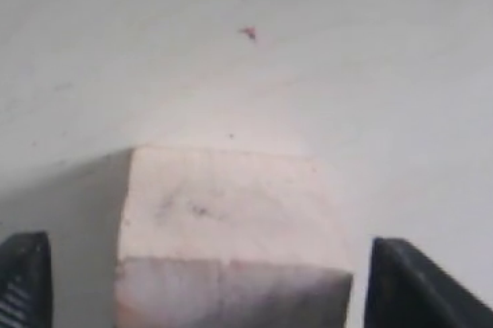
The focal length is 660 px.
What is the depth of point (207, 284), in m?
0.10
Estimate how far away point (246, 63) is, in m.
0.13
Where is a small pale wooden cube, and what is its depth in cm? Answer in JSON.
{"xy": [234, 273], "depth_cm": 10.5}
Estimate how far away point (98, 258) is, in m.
0.15
